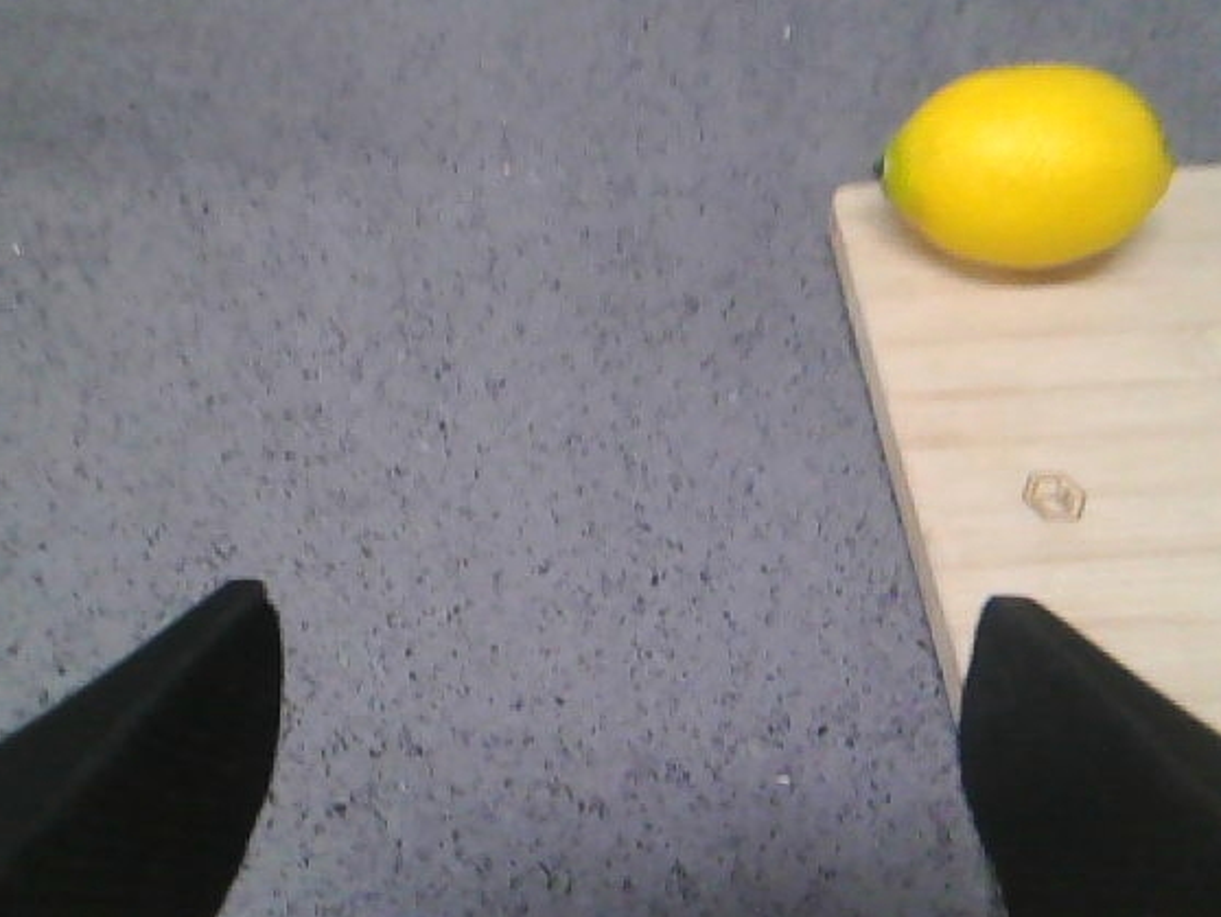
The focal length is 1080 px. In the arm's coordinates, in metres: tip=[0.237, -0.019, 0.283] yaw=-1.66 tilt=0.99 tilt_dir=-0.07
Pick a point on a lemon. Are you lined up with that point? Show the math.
Lemon: pixel (1029, 165)
Going straight down, the gripper lands: below the picture
Error right in the picture ≈ 0.118 m
Error up in the picture ≈ 0.196 m
Picture right, in the arm's axes = (cos(yaw), sin(yaw)) = (cos(-1.66), sin(-1.66)) = (-0.089, -0.996)
Picture up, in the arm's axes = (-sin(yaw), cos(yaw)) = (0.996, -0.089)
Move = error right × picture right + error up × picture up = 0.118 × (-0.089, -0.996) + 0.196 × (0.996, -0.089) = (0.185, -0.135) m
New position = tip + move = (0.237, -0.019) + (0.185, -0.135) = (0.422, -0.154) m
Distance to move = √(0.185² + (-0.135)²) = 0.229 m
Lined up (within 0.02 m)? 0.229 ≥ 0.02, so no
